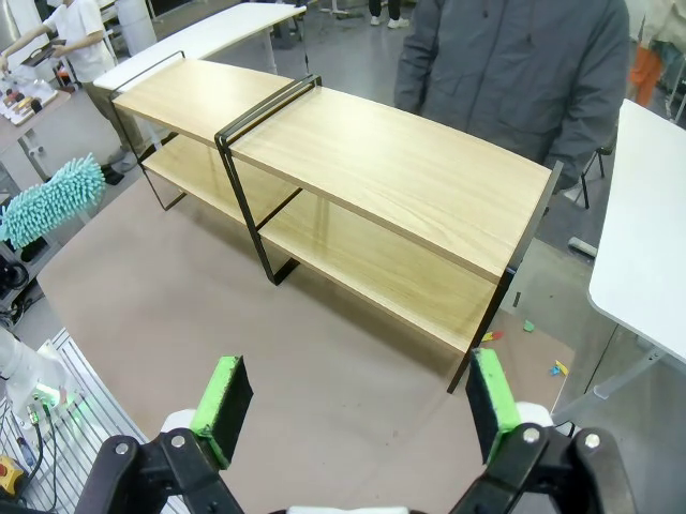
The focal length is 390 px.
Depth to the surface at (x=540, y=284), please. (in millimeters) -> 1605 mm
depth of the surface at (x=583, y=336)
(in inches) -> 56.1 in
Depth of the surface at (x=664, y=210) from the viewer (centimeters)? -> 83.6 cm
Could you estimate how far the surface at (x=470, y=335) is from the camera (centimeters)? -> 51.1 cm
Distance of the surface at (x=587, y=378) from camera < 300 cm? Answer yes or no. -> yes
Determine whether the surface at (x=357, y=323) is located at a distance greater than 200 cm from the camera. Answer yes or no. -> no
